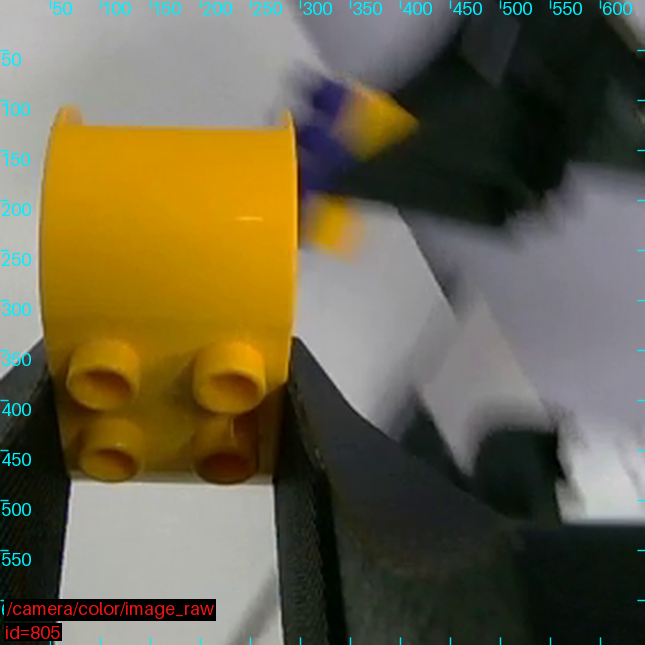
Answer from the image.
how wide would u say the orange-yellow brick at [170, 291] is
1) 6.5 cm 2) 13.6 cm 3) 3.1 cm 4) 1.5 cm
3) 3.1 cm
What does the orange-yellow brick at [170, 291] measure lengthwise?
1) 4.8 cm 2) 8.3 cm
1) 4.8 cm
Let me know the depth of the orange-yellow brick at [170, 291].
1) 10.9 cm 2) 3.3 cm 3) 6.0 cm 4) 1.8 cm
1) 10.9 cm
